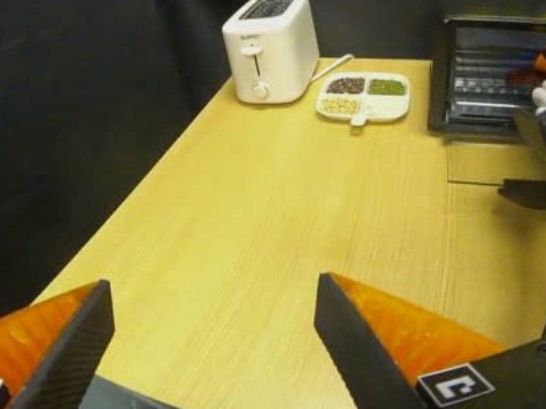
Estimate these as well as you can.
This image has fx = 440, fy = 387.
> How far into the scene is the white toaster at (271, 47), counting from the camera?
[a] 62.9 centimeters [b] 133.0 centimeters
a
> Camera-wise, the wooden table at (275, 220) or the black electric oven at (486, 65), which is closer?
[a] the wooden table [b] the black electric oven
a
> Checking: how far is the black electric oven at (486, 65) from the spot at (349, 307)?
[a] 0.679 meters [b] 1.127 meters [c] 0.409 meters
a
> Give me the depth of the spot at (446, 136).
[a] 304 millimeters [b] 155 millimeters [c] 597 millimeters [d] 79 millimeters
c
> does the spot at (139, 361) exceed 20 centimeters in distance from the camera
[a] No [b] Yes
b
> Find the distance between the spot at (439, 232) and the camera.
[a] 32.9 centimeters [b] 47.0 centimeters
b
